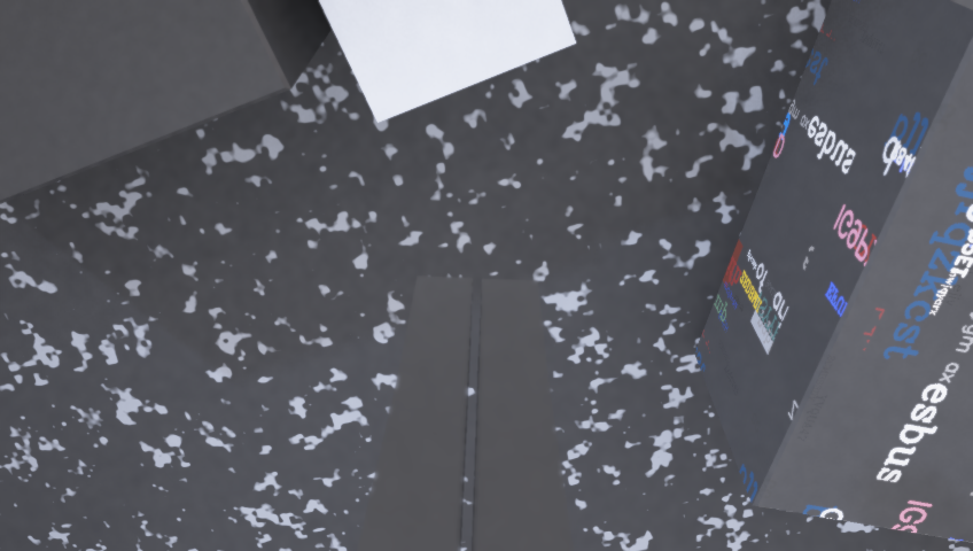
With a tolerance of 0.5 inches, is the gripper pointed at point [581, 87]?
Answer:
no
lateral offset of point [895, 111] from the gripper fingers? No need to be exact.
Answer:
3 inches to the right
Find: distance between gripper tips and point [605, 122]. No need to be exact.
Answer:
about 5 inches
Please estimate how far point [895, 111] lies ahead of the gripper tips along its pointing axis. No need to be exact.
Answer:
about 3 inches
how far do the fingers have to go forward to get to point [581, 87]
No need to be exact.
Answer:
about 5 inches
